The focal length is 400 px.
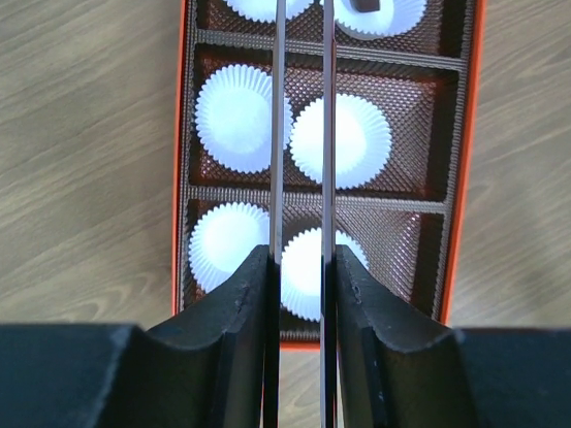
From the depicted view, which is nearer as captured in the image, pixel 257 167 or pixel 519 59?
pixel 257 167

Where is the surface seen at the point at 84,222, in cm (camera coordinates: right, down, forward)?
(-15.7, 0.6, 32.3)

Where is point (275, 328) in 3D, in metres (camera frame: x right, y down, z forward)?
(-0.003, 0.035, 0.126)

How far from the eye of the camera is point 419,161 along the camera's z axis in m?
0.32

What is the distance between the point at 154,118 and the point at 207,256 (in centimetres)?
11.5

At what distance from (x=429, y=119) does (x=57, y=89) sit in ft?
0.94

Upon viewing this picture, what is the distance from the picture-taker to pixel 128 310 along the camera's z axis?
1.098 feet

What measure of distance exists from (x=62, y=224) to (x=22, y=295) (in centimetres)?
6.6

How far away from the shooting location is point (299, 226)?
0.30 m

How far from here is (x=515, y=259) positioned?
0.35m

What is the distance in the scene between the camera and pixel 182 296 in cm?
28.8

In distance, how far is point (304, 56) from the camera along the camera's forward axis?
0.901 feet

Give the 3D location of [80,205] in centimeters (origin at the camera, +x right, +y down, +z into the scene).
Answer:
(-15.9, -0.7, 32.0)

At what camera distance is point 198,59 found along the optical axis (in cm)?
27.5

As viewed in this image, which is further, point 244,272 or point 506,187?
point 506,187

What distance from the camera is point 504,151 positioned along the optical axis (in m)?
0.33

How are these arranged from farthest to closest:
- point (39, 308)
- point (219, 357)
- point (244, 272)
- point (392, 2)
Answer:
point (39, 308) → point (392, 2) → point (244, 272) → point (219, 357)

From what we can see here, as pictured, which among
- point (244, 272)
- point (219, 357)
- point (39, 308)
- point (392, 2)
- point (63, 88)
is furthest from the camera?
point (39, 308)

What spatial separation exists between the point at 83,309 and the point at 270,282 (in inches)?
10.39

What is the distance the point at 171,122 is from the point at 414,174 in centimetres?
19.6

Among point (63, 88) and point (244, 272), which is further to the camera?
point (63, 88)

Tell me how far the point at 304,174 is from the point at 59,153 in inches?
7.39

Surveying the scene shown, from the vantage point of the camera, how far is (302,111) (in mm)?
290
